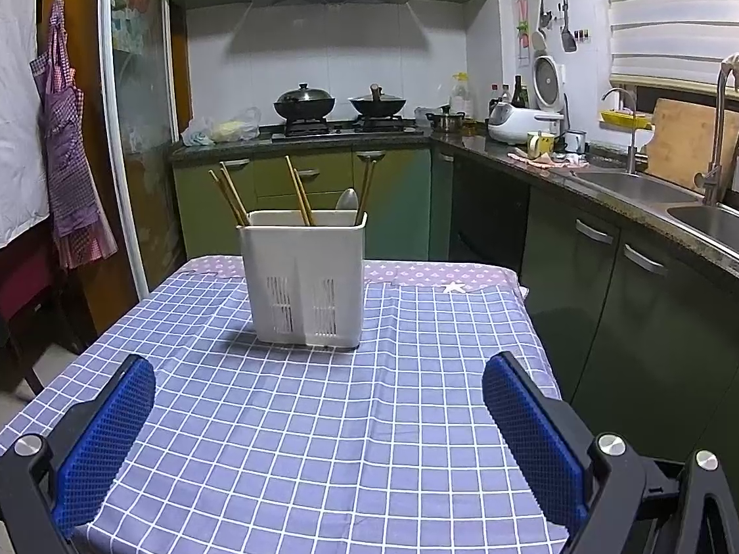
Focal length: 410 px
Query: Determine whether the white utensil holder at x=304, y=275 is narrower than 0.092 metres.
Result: no
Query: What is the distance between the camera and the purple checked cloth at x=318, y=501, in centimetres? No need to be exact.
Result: ~29 centimetres
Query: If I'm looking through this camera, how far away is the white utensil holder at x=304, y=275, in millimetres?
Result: ~465 millimetres
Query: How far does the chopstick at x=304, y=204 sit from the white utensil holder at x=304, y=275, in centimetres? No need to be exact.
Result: ~9 centimetres
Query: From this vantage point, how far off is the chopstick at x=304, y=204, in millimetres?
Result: ~495 millimetres
